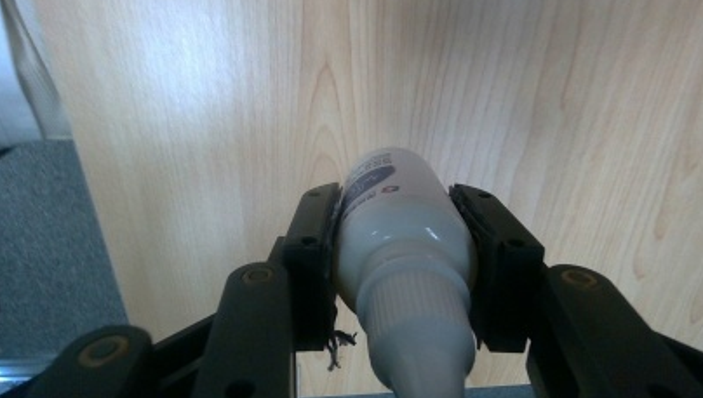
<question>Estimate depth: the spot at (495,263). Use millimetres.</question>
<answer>About 75mm</answer>
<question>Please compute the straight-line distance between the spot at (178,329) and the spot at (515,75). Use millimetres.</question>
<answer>About 257mm</answer>
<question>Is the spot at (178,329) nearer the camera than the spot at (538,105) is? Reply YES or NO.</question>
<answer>NO</answer>
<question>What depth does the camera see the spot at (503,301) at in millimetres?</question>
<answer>About 76mm</answer>
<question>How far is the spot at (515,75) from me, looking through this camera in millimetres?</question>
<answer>About 193mm</answer>
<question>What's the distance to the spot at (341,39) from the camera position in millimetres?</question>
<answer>About 180mm</answer>
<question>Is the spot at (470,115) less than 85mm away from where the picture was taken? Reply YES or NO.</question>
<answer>NO</answer>
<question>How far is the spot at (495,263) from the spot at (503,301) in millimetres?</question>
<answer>About 8mm</answer>
